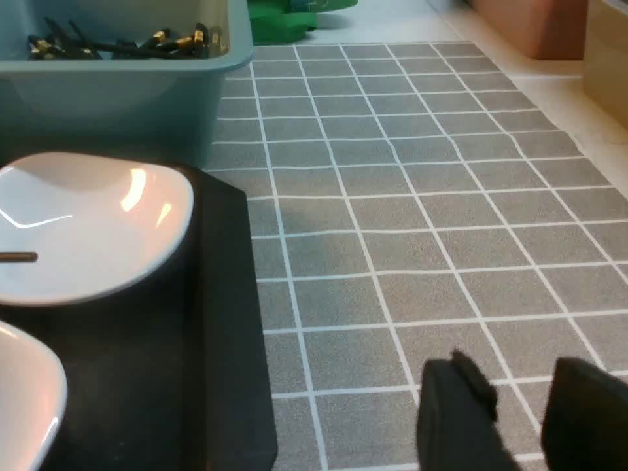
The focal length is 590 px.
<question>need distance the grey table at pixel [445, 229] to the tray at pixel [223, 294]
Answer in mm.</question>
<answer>~164 millimeters</answer>
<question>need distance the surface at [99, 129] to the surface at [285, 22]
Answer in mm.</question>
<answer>~310 millimeters</answer>
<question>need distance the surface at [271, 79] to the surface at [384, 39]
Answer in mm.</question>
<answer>~165 millimeters</answer>
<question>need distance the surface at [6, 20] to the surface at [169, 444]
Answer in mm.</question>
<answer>~448 millimeters</answer>
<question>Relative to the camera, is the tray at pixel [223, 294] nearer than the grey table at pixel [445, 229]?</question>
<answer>yes</answer>
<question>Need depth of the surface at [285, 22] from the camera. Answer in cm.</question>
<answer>~62.0 centimeters</answer>
